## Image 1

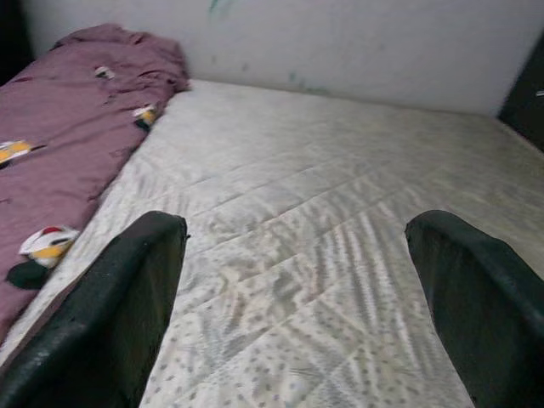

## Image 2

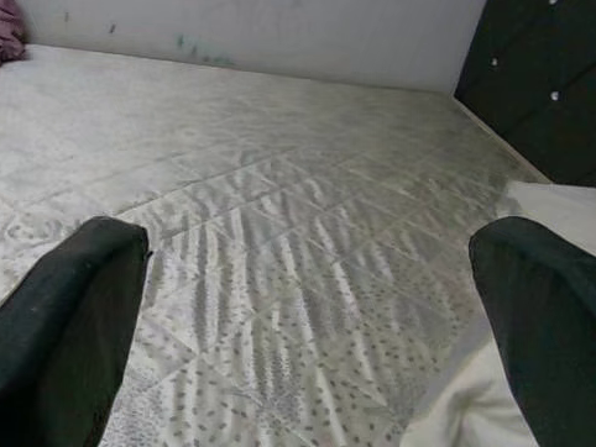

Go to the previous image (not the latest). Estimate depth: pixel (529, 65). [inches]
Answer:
48.5 inches
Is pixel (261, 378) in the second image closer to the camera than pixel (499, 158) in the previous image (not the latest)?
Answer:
yes
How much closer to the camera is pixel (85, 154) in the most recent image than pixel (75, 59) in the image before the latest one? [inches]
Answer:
8.1 inches
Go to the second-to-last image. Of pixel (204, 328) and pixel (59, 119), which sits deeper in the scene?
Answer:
pixel (59, 119)
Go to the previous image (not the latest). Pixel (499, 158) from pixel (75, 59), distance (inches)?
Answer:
52.9 inches
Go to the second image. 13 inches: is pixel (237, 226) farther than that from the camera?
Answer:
yes
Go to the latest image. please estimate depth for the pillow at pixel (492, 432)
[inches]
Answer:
18.1 inches
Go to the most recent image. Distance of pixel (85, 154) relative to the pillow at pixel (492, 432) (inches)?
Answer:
29.2 inches
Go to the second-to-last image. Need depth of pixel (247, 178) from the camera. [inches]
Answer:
31.0 inches
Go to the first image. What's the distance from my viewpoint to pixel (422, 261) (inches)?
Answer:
3.8 inches
